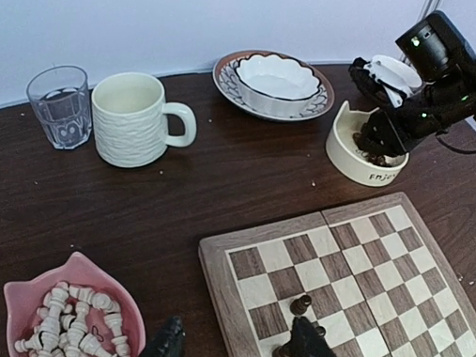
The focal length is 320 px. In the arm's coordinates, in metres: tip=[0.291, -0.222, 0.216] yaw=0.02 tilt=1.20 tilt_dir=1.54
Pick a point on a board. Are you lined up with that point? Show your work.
Board: at (391, 305)
Where the gripper would land if lowered straight down: below the picture
Gap right in the picture ≈ 0.187 m
Gap up in the picture ≈ 0.067 m
Picture right, in the arm's axes = (cos(yaw), sin(yaw)) = (cos(0.02), sin(0.02)) = (1.000, 0.020)
Picture up, in the arm's axes = (-sin(yaw), cos(yaw)) = (-0.020, 1.000)
Move = gap right × picture right + gap up × picture up = 0.187 × (1.000, 0.020) + 0.067 × (-0.020, 1.000) = (0.186, 0.071) m
Goal = tip + move = (0.291, -0.222) + (0.186, 0.071) = (0.477, -0.151) m
Length of the move = √(0.186² + 0.071²) = 0.199 m
Lined up (within 0.02 m)? 0.199 ≥ 0.02, so no
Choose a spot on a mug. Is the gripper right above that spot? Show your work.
Mug: at (127, 97)
Where the gripper would land if lowered straight down: below the picture
Gap right in the picture ≈ -0.131 m
Gap up in the picture ≈ 0.317 m
Picture right, in the arm's axes = (cos(yaw), sin(yaw)) = (cos(0.02), sin(0.02)) = (1.000, 0.020)
Picture up, in the arm's axes = (-sin(yaw), cos(yaw)) = (-0.020, 1.000)
Move = gap right × picture right + gap up × picture up = -0.131 × (1.000, 0.020) + 0.317 × (-0.020, 1.000) = (-0.137, 0.314) m
Goal = tip + move = (0.291, -0.222) + (-0.137, 0.314) = (0.154, 0.092) m
Length of the move = √((-0.137)² + 0.314²) = 0.343 m
Lined up (within 0.02 m)? 0.343 ≥ 0.02, so no
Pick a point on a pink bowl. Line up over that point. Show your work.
Pink bowl: at (24, 296)
Where the gripper would land if lowered straight down: below the picture
Gap right in the picture ≈ -0.168 m
Gap up in the picture ≈ 0.044 m
Picture right, in the arm's axes = (cos(yaw), sin(yaw)) = (cos(0.02), sin(0.02)) = (1.000, 0.020)
Picture up, in the arm's axes = (-sin(yaw), cos(yaw)) = (-0.020, 1.000)
Move = gap right × picture right + gap up × picture up = -0.168 × (1.000, 0.020) + 0.044 × (-0.020, 1.000) = (-0.169, 0.041) m
Goal = tip + move = (0.291, -0.222) + (-0.169, 0.041) = (0.122, -0.181) m
Length of the move = √((-0.169)² + 0.041²) = 0.174 m
Lined up before moving (within 0.02 m)? 0.174 ≥ 0.02, so no
